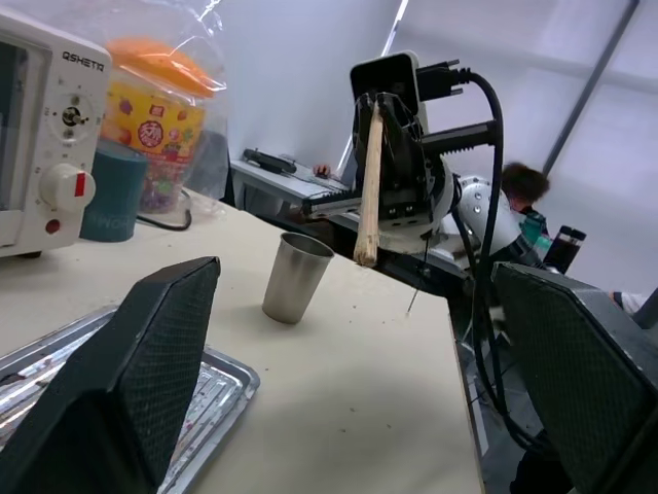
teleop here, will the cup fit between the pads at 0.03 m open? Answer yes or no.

No.

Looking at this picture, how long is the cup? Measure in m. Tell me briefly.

About 0.103 m, I think.

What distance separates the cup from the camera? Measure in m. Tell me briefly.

Looks like 0.425 m.

